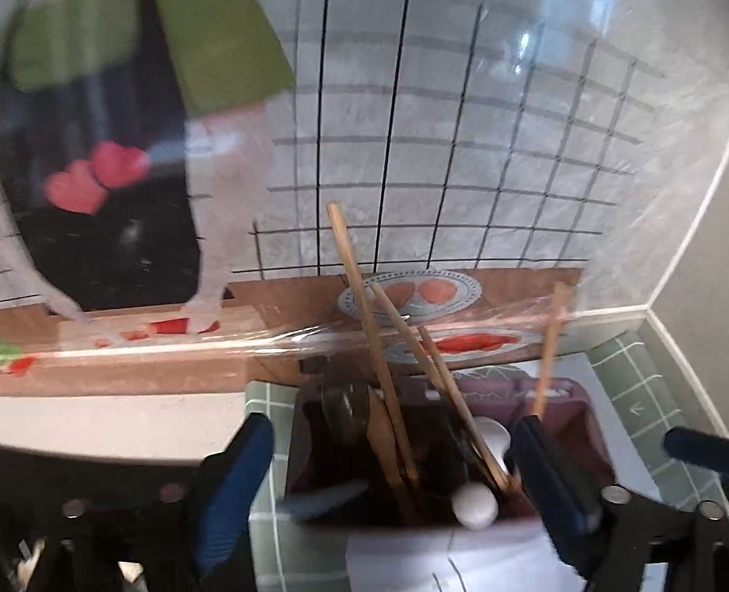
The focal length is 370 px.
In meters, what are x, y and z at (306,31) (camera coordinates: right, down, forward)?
(-0.032, -0.135, 0.153)

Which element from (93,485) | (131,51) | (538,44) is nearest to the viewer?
(131,51)

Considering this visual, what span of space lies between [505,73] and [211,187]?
0.19 metres

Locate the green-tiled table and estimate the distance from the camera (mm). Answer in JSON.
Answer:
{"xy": [270, 559], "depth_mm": 203}

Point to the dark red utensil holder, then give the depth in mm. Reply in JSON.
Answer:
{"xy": [590, 439], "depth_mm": 191}

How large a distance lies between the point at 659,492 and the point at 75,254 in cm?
54.6

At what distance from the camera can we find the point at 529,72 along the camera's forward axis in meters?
0.18

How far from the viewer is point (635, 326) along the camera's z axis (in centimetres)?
35.9

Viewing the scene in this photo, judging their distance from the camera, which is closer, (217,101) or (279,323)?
(217,101)

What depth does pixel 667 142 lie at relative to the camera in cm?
21.2

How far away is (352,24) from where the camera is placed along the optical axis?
0.15 m

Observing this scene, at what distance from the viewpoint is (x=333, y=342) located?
12.00 inches

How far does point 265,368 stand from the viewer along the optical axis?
12.01 inches

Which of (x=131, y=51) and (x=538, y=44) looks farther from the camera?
(x=538, y=44)

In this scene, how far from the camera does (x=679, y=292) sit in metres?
0.31

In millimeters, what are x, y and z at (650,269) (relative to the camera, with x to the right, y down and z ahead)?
(313, -34, 318)

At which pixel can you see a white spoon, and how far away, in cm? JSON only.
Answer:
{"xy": [475, 505], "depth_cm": 15.2}

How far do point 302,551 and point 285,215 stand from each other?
0.759ft

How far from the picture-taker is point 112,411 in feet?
0.94

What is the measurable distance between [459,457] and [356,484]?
0.06 m
